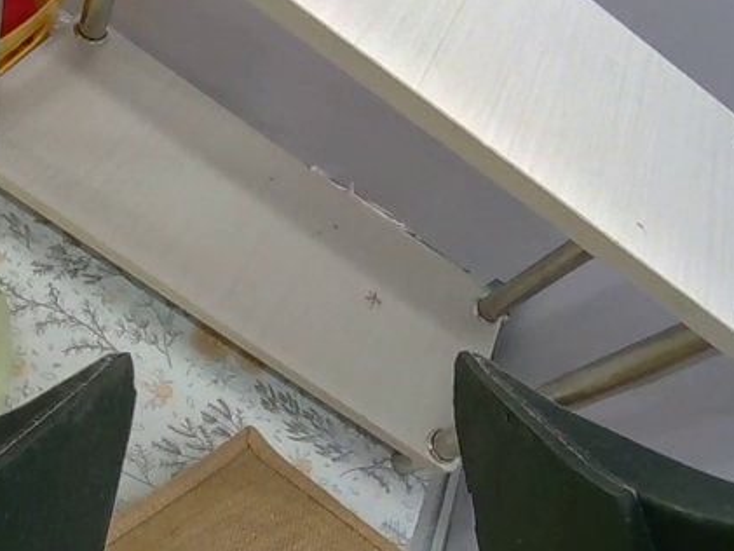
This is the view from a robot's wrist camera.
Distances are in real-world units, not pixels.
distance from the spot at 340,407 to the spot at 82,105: 0.338 m
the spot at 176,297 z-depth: 0.535 m
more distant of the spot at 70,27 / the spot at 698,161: the spot at 70,27
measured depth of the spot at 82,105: 0.567 m
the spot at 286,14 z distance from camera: 0.324 m
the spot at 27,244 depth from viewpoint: 0.552 m
